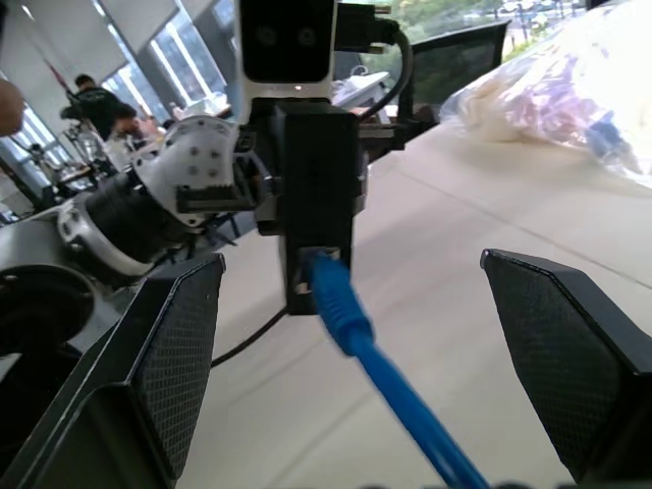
Which of these two is further from the camera: point (227, 128), point (433, 288)? Answer in a sentence.
=> Point (433, 288) is the farther one.
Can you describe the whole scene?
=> Two black gripper fingers frame a pale table, with a blue cable running from a black part of another robot arm toward the bottom of the view. A clear plastic bag with pale contents lies at the upper right. Behind are people, office furniture and large windows, all tilted and blurry.
In this picture, how far from the camera is point (610, 201)? Round it. Tell me briefly.
=> Roughly 36 centimeters.
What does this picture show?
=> A close view between two black gripper fingers shows a blue cable attached to a black part of a robot arm above a pale tabletop.
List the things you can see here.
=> There are black gripper fingers, a robot arm, a blue cable, a pale table, a clear plastic bag, a dark chair, people and windows.
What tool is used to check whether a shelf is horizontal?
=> A spirit level
Tell which is farther away: the point at pixel (320, 194) or point (468, 178). Answer in a sentence.
=> Point (468, 178), it's more distant.
Quick check: how far is point (333, 144) from point (48, 320)? Round it. Tell me briefly.
=> Best guess: 21 centimeters.
